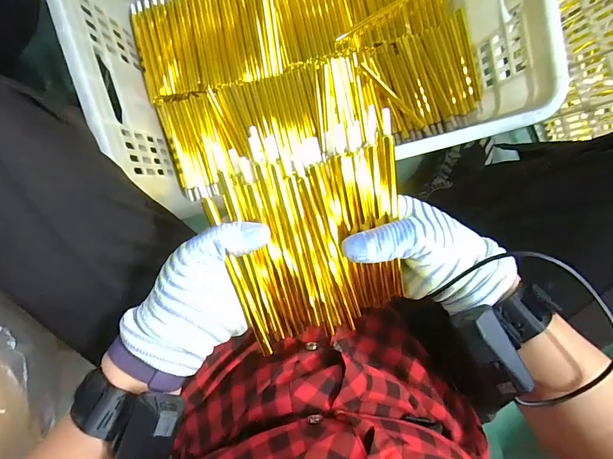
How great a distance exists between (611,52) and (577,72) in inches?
2.25

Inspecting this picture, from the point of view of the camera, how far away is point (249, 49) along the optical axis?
0.574 metres

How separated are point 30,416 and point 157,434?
186 millimetres

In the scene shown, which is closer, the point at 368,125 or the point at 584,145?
the point at 584,145

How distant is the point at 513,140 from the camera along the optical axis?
2.211ft

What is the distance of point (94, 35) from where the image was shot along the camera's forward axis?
44.7 cm

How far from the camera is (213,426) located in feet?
1.090

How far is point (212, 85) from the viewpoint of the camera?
57.4 cm

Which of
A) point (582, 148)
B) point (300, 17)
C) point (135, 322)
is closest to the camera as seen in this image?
point (135, 322)

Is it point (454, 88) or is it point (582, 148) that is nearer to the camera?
point (582, 148)

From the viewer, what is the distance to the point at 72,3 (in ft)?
1.348

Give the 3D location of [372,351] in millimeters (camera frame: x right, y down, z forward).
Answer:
(63, 117, 353)

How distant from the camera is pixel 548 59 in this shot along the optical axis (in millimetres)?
406

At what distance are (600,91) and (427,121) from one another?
24.7cm

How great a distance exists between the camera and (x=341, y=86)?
0.579 m

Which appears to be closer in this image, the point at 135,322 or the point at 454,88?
the point at 135,322

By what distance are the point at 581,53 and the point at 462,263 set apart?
1.485ft

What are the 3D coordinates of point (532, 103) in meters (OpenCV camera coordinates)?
(0.269, -0.150, 0.440)

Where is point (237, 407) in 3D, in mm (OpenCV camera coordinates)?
(-61, 159, 329)

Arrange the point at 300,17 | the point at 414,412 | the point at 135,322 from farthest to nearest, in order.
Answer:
the point at 300,17, the point at 414,412, the point at 135,322

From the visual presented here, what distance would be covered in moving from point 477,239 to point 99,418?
1.038 ft

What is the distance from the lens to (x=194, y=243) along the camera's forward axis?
260mm

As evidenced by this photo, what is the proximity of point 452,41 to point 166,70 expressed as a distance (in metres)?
0.434
